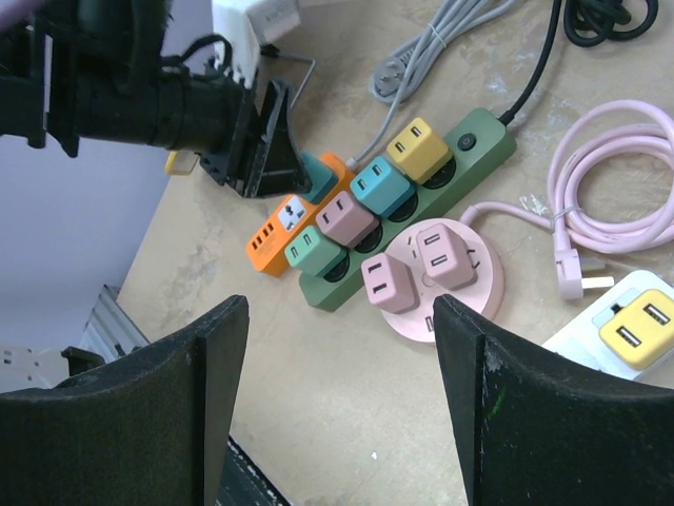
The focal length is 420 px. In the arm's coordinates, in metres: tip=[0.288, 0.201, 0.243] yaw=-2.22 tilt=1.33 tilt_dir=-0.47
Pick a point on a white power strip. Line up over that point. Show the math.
White power strip: at (579, 343)
Going straight down, the gripper lands at: (517, 366)
Gap right in the picture ≈ 0.050 m
Gap up in the picture ≈ 0.007 m
Picture right, in the arm's axes = (cos(yaw), sin(yaw)) = (cos(-2.22), sin(-2.22)) = (-0.605, -0.797)
Picture up, in the arm's axes = (-sin(yaw), cos(yaw)) = (0.797, -0.605)
Move = gap right · picture right + gap up · picture up = 0.050 · (-0.605, -0.797) + 0.007 · (0.797, -0.605) = (-0.025, -0.044) m
Goal = tip + move = (0.288, 0.201) + (-0.025, -0.044) = (0.263, 0.157) m
Distance to move = √((-0.025)² + (-0.044)²) = 0.051 m
Lined up before the move (within 0.02 m)? 0.051 ≥ 0.02, so no
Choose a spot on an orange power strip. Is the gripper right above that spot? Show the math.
Orange power strip: at (265, 248)
Going straight down, the gripper lands at: (517, 366)
Gap right in the picture ≈ -0.253 m
Gap up in the picture ≈ 0.151 m
Picture right, in the arm's axes = (cos(yaw), sin(yaw)) = (cos(-2.22), sin(-2.22)) = (-0.605, -0.797)
Picture up, in the arm's axes = (-sin(yaw), cos(yaw)) = (0.797, -0.605)
Move = gap right · picture right + gap up · picture up = -0.253 · (-0.605, -0.797) + 0.151 · (0.797, -0.605) = (0.273, 0.110) m
Goal = tip + move = (0.288, 0.201) + (0.273, 0.110) = (0.561, 0.311) m
Distance to move = √(0.273² + 0.110²) = 0.294 m
Lined up (within 0.02 m)? 0.294 ≥ 0.02, so no
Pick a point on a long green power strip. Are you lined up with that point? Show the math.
Long green power strip: at (480, 132)
Going straight down, the gripper lands at: (517, 366)
Gap right in the picture ≈ 0.009 m, ignoring height (the point only appears left of the landing spot because of the viewpoint)
Gap up in the picture ≈ 0.195 m
Picture right, in the arm's axes = (cos(yaw), sin(yaw)) = (cos(-2.22), sin(-2.22)) = (-0.605, -0.797)
Picture up, in the arm's axes = (-sin(yaw), cos(yaw)) = (0.797, -0.605)
Move = gap right · picture right + gap up · picture up = 0.009 · (-0.605, -0.797) + 0.195 · (0.797, -0.605) = (0.150, -0.125) m
Goal = tip + move = (0.288, 0.201) + (0.150, -0.125) = (0.438, 0.076) m
Distance to move = √(0.150² + (-0.125)²) = 0.195 m
Lined up (within 0.02 m)? 0.195 ≥ 0.02, so no
